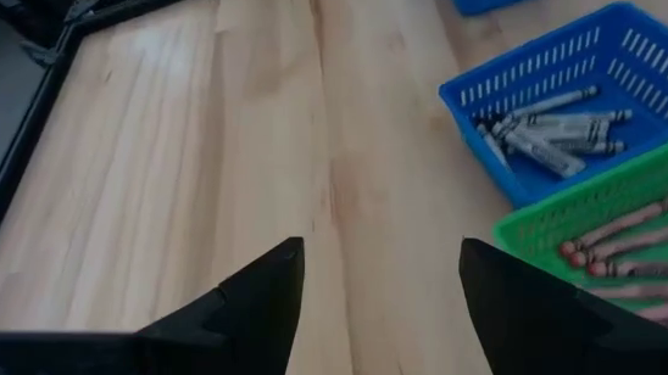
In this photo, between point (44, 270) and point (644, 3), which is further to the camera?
point (44, 270)

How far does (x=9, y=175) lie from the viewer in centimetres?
47.7

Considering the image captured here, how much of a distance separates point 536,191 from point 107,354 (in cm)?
29.3

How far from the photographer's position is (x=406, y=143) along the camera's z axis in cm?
34.0

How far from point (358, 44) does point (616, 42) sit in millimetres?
237

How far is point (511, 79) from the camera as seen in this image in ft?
0.995

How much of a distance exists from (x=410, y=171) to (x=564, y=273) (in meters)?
0.135

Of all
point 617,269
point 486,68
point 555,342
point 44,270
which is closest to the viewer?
point 555,342

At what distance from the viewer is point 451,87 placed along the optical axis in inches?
11.37

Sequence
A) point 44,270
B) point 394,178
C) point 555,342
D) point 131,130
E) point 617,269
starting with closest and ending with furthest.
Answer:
point 555,342
point 617,269
point 394,178
point 44,270
point 131,130

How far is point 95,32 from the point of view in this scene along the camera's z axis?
643 mm

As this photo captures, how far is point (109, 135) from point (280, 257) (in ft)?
1.548

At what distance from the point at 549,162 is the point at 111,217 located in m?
0.401

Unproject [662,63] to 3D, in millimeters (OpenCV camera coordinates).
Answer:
(225, -85, 260)

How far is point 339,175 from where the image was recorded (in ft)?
1.124

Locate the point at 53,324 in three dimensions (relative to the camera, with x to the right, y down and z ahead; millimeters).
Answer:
(-245, 120, 350)

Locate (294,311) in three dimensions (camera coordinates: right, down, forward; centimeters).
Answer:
(-0.9, 2.9, 9.3)

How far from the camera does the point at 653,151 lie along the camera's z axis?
0.698 feet

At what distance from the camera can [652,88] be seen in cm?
27.2

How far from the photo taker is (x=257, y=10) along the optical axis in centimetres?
53.0

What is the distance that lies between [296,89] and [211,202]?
0.485 ft

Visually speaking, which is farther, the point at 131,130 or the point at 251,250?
the point at 131,130

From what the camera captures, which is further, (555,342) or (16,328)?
(16,328)
